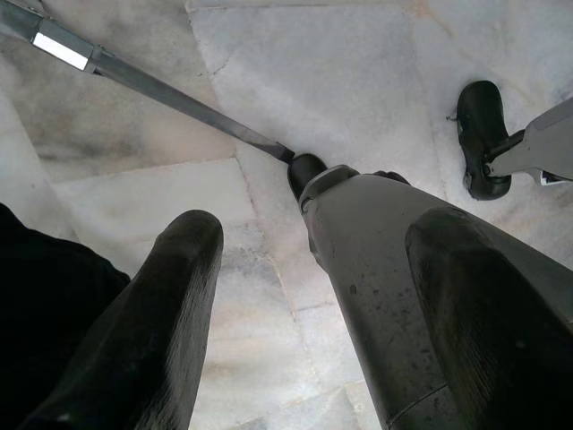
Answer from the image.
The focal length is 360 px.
I wonder if the surface at [280, 398] is further away from the camera than the surface at [222, 98]. Reply YES or NO. -> YES
does the surface at [365, 90] sit further than 1000 mm away from the lens
Reply YES or NO. -> NO
How far off is the surface at [267, 262] from whoever took this picture? Give it in mm. Roughly is fine. -> 628 mm
Does the surface at [206, 150] lie farther from the camera than the surface at [176, 277]? Reply YES or NO. -> YES
In the actual world, the surface at [206, 150] is how far from the surface at [280, 398]? Give it in mm. Roughly is fine. -> 488 mm
I want to know how far the surface at [176, 277] is from the surface at [365, 90]. Give it in mm. Roughly is fine. -> 560 mm
Give the 3D distance separating the surface at [267, 262] and the surface at [256, 73]. Give it in mm. Roughly is fine. -> 313 mm
